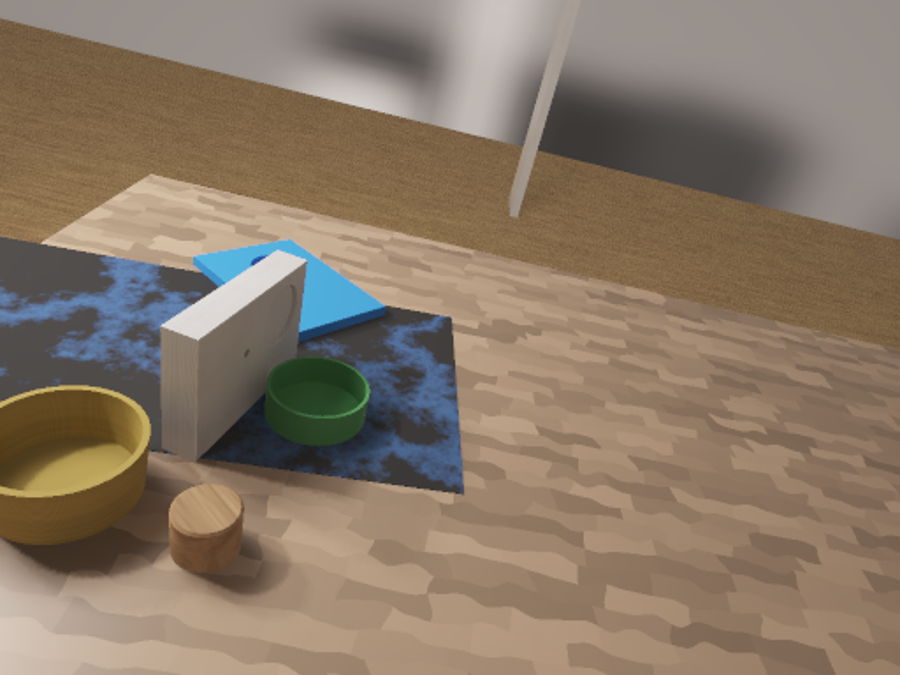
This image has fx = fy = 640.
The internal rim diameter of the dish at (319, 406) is 0.065 meters.
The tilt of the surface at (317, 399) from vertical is 90 deg.
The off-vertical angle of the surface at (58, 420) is 5 deg.
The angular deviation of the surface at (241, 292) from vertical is 90 deg.
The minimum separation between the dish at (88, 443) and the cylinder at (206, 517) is 0.027 meters.
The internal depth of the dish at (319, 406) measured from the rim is 0.021 meters.
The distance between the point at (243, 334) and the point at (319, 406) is 0.087 meters.
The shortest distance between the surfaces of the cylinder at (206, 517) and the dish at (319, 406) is 0.078 meters.
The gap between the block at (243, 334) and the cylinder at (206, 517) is 0.046 meters.
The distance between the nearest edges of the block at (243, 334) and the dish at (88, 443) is 0.012 meters.
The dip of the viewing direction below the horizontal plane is 31 deg.
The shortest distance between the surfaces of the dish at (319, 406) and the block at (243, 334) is 0.005 meters.
